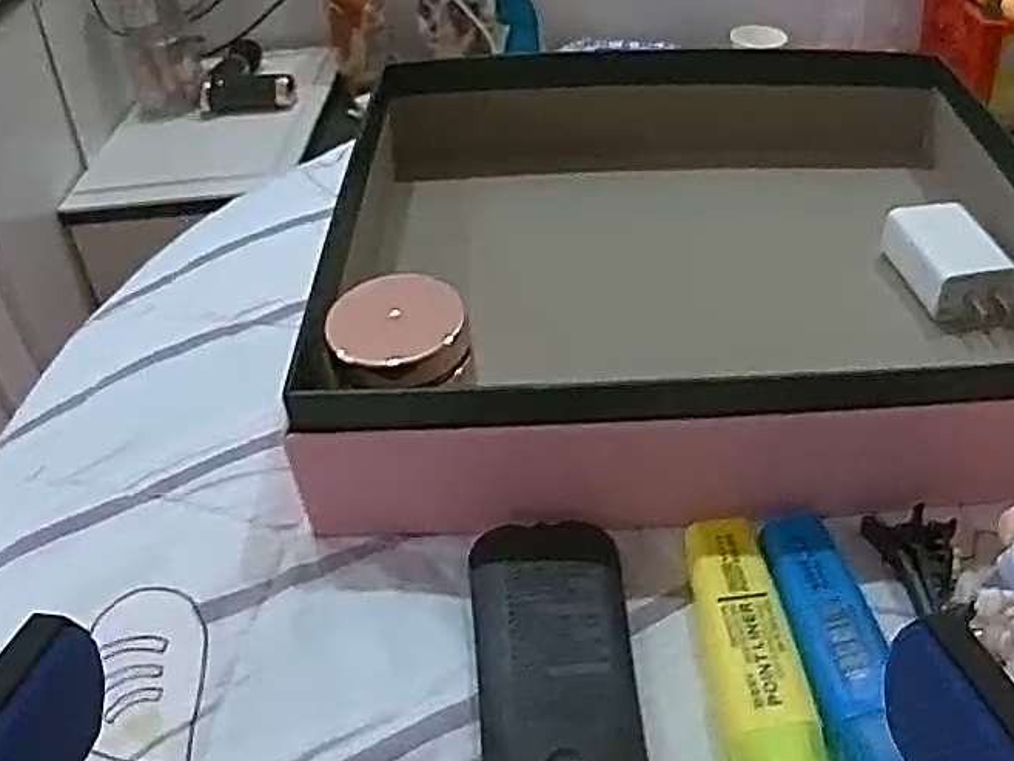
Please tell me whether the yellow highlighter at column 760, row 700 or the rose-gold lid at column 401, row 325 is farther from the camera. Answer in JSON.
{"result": "rose-gold lid"}
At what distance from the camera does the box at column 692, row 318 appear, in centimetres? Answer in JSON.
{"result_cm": 36.0}
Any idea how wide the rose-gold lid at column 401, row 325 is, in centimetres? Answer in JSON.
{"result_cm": 4.4}
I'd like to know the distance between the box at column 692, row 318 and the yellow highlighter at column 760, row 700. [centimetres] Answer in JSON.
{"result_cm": 16.9}
